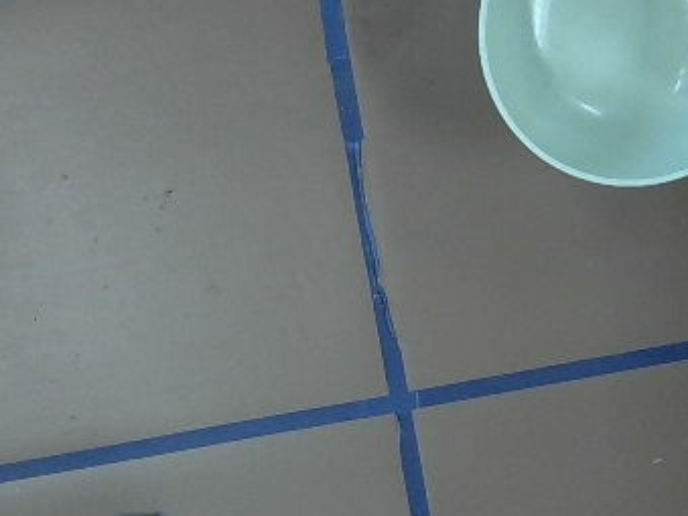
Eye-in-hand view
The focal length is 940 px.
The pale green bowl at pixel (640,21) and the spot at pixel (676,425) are 21.3 cm apart.
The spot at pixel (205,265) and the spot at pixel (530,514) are 21.9 cm apart.
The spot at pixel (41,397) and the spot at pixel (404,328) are 18.9 cm apart.
